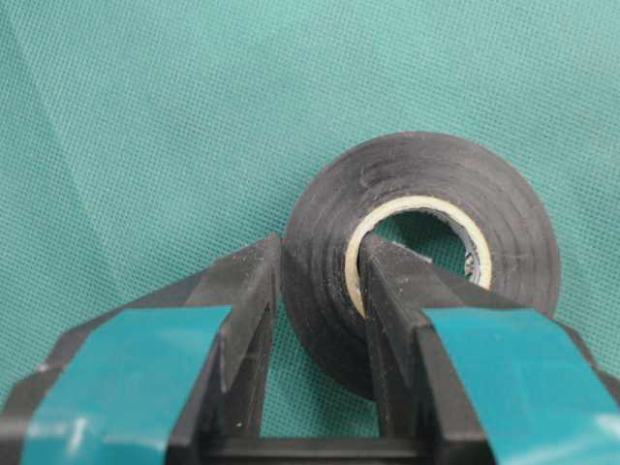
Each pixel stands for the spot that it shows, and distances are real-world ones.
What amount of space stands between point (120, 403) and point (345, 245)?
0.273ft

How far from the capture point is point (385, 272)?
0.115 metres

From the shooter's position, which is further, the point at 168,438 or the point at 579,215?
the point at 579,215

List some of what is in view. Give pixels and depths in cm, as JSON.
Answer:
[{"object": "black tape", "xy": [417, 160], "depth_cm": 14.5}]

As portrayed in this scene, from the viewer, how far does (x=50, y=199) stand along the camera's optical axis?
175 mm

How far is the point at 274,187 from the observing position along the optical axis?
169mm

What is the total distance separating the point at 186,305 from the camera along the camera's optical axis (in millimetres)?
99

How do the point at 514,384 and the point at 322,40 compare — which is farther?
the point at 322,40

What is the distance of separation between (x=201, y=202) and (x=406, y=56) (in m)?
0.068

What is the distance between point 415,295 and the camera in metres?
0.101

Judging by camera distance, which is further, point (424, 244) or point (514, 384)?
point (424, 244)

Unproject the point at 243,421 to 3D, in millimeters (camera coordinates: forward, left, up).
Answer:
(118, 11, -37)

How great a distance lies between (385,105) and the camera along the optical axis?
0.167 m

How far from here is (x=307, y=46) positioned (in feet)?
0.554

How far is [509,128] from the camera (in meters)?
0.164

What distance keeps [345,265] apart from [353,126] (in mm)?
42

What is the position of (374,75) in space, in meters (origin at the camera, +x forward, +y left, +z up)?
(0.167, -0.020, 0.042)

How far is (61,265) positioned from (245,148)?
0.062m
